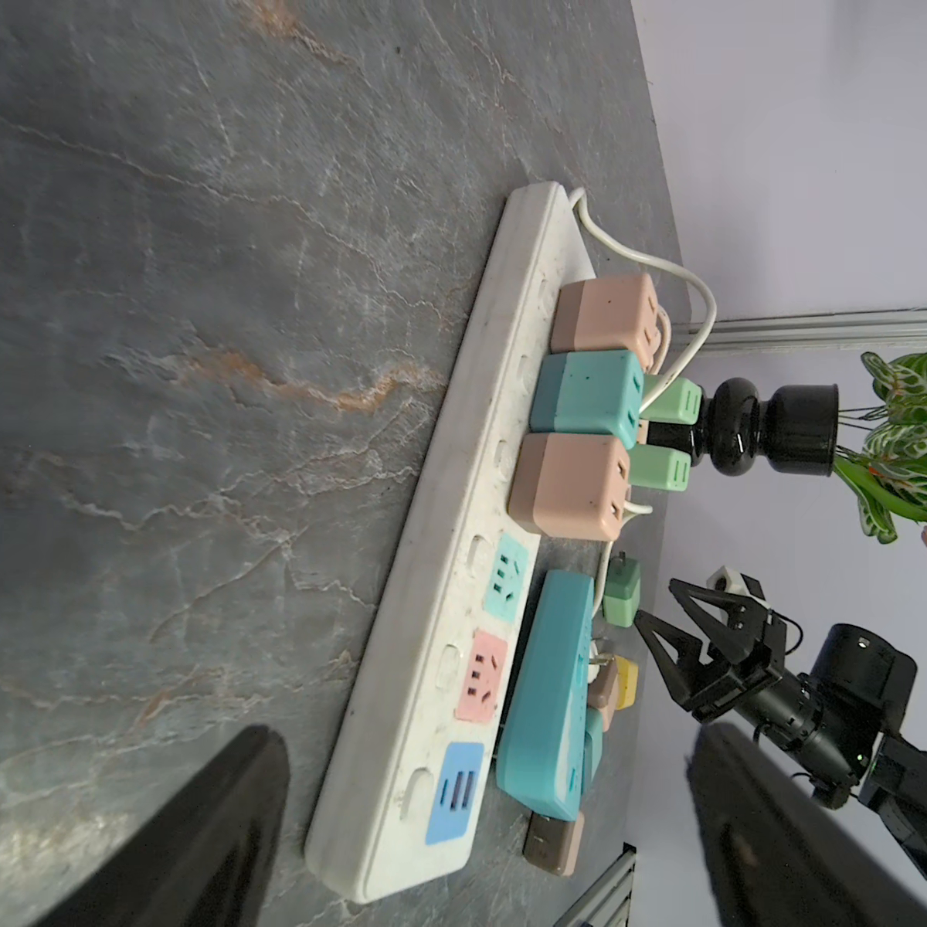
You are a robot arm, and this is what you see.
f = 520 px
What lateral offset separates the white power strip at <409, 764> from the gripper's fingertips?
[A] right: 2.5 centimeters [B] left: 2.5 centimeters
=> B
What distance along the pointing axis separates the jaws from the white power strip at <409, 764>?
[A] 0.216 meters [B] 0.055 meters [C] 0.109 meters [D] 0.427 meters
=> B
